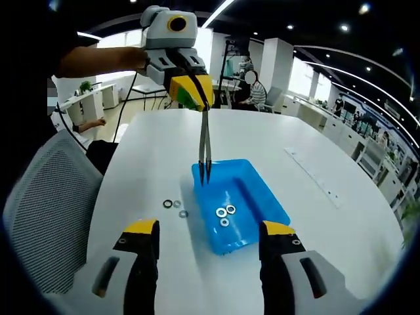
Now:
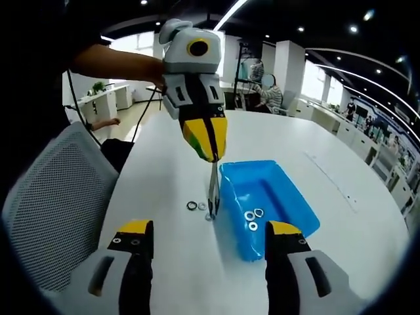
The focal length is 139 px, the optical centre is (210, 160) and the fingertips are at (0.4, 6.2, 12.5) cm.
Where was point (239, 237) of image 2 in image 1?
[210, 232]
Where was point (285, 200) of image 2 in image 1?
[257, 197]
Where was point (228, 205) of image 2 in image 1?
[201, 202]
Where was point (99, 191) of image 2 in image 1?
[86, 195]
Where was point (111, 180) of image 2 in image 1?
[96, 184]
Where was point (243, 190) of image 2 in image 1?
[216, 188]
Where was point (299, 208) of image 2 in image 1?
[270, 205]
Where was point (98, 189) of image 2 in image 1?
[84, 194]
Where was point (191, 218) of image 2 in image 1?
[167, 215]
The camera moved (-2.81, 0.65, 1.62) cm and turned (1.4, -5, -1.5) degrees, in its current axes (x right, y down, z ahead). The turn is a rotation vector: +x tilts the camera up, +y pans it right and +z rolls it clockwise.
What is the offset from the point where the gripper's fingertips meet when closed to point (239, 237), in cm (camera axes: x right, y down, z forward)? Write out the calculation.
In image 1: (210, 232)
Lens distortion: too large to triangulate
Depth by eye ≈ 17.3 cm
Right of the camera ≈ 4.0 cm
Down from the camera ≈ 10.9 cm
From the fingertips = (right, down, depth) − fingertips = (4.0, 10.9, 17.3) − (0.4, 6.2, 12.5) = (3.6, 4.7, 4.8) cm
Between the fingers? no
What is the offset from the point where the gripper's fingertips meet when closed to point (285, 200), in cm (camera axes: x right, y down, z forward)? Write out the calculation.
In image 1: (257, 197)
Lens distortion: too large to triangulate
Depth by eye ≈ 22.5 cm
Right of the camera ≈ 13.8 cm
Down from the camera ≈ 7.4 cm
From the fingertips = (right, down, depth) − fingertips = (13.8, 7.4, 22.5) − (0.4, 6.2, 12.5) = (13.4, 1.2, 10.0) cm
Between the fingers? no
